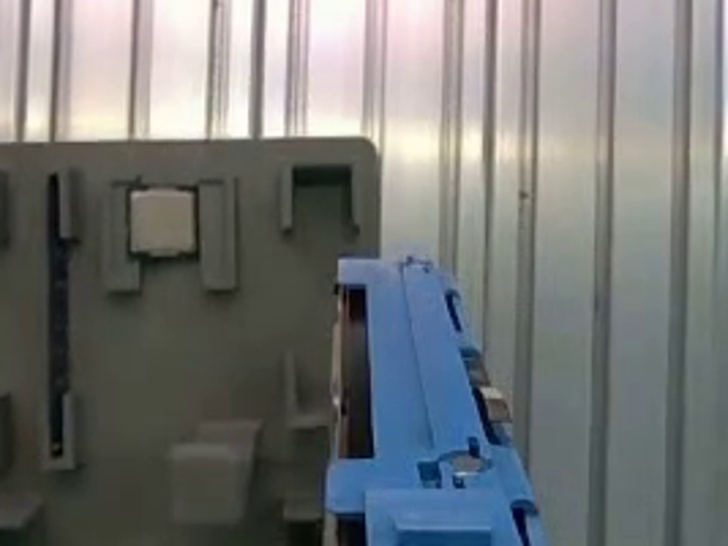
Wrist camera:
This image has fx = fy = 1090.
the depth at the point at (36, 195)?
a: 37 cm
b: 53 cm
c: 78 cm
Answer: b
The point at (83, 290) — depth?
a: 54 cm
b: 109 cm
Answer: a
Range to the point at (230, 148)?
a: 172 cm
b: 31 cm
c: 97 cm
d: 54 cm
Answer: d
quick q: the point at (83, 309) under 110 cm from the cam?
a: No
b: Yes
Answer: b
Please report the distance between the lens and the point at (636, 522).
a: 56 cm
b: 104 cm
Answer: a
What's the z-distance of the point at (173, 309) from the camera?
a: 54 cm
b: 84 cm
Answer: a
how about the point at (260, 126), is it farther than 30 cm from the camera
a: No
b: Yes
Answer: b
